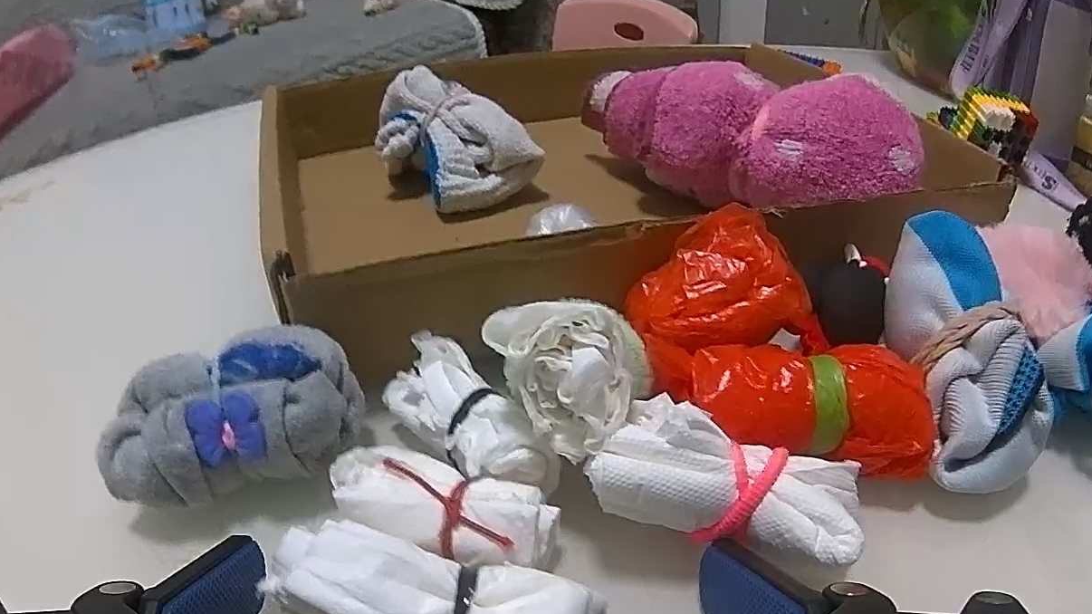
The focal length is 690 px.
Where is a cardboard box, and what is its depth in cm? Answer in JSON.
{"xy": [453, 284], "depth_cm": 18.9}
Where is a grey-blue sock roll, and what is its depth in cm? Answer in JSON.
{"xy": [222, 424], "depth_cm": 16.2}
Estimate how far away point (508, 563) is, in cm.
14.8
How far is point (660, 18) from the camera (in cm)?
77.1
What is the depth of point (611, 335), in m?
0.157
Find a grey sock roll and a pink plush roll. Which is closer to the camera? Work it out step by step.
Grey sock roll: at (287, 424), depth ~ 16.4 cm
Pink plush roll: at (761, 143), depth ~ 24.4 cm
Depths: 16.4 < 24.4
Closer to the camera: grey sock roll
